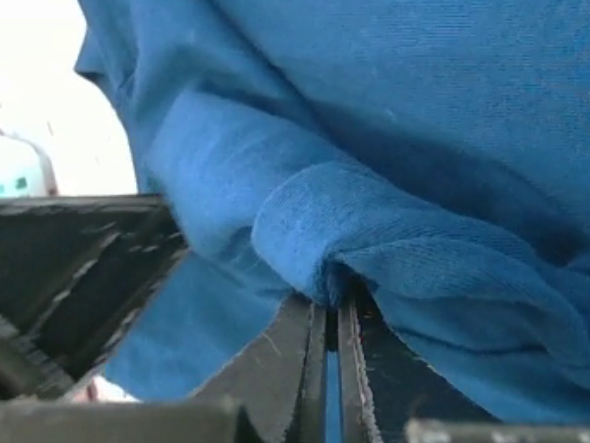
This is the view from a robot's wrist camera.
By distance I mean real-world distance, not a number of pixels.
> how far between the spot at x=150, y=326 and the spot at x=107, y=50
11.6 cm
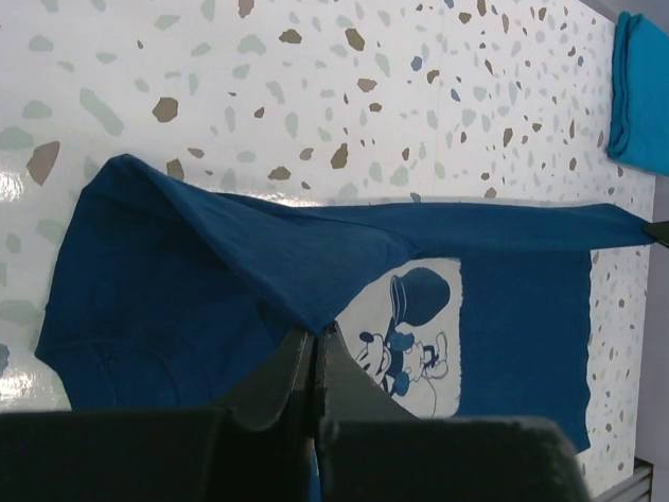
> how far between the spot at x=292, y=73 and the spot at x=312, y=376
28.7 cm
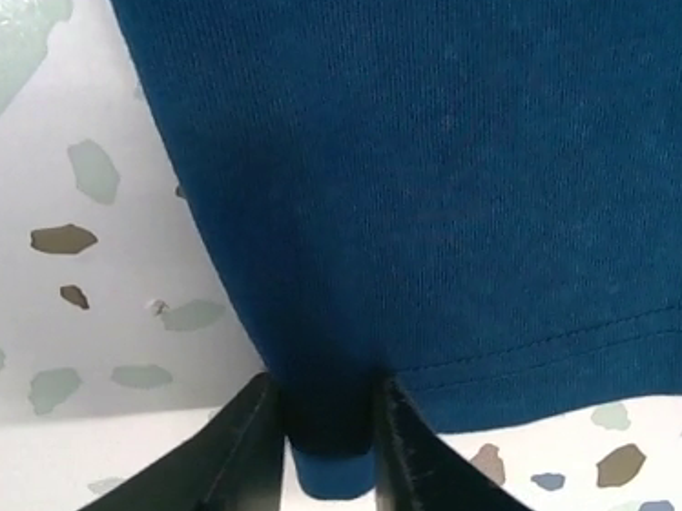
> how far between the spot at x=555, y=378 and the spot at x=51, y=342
10.4 cm
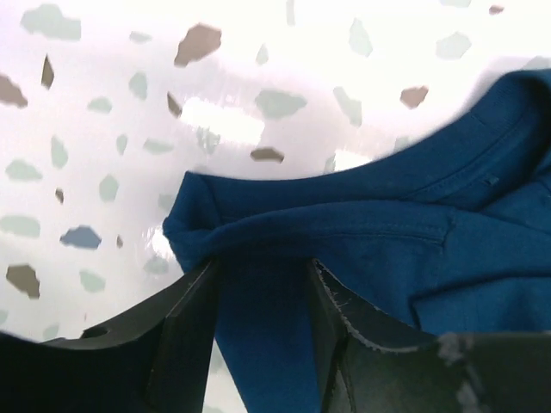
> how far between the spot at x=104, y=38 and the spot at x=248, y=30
6.2 cm
